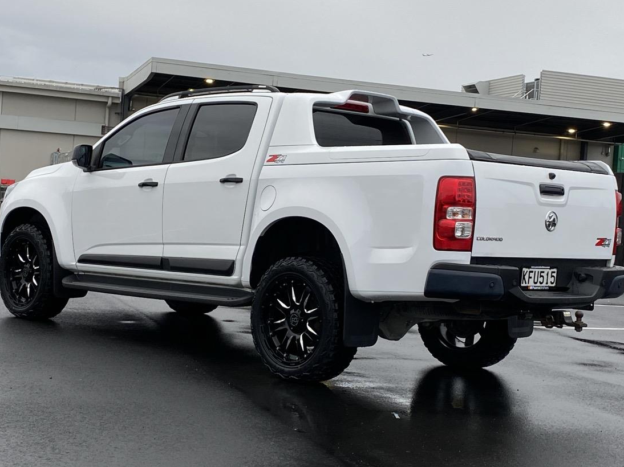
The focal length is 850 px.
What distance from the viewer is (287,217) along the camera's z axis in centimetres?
591

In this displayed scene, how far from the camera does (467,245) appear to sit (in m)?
5.11

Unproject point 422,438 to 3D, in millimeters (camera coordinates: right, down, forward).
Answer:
(614, 1137, 4719)

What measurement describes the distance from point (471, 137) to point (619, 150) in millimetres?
7227

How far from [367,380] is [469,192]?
180cm

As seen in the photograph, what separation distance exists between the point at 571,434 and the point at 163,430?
2372mm

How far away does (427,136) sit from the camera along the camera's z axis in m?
7.31

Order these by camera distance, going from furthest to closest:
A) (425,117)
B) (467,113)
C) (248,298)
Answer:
(467,113), (425,117), (248,298)

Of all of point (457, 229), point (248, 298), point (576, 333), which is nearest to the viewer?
point (457, 229)

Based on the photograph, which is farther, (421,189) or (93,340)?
(93,340)

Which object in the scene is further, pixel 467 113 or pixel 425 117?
pixel 467 113

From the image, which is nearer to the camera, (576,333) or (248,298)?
(248,298)

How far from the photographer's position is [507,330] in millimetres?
6078

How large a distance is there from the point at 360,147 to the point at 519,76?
3519 centimetres

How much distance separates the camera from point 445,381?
638cm

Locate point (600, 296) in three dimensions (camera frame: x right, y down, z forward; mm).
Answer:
(1952, 427, 5774)

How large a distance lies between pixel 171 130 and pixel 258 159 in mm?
1217

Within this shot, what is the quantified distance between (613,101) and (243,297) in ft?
121

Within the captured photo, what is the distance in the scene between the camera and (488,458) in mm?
4408

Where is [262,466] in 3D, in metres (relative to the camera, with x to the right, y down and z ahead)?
(-0.24, 1.10, 4.02)

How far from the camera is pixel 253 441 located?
4431 mm

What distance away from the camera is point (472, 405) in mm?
5639

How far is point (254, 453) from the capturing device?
4.22m
